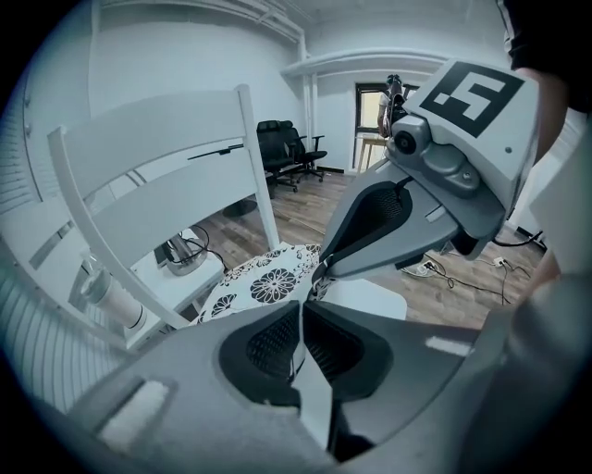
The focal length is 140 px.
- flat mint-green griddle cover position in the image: Not in the image.
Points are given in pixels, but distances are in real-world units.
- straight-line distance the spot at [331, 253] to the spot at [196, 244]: 0.476 metres.
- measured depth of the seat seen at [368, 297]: 0.282 metres.
